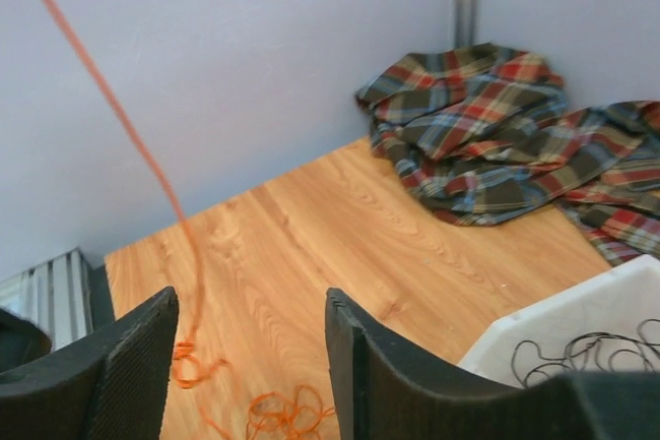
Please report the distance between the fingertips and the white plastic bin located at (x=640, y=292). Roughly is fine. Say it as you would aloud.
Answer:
Thirty-six centimetres.
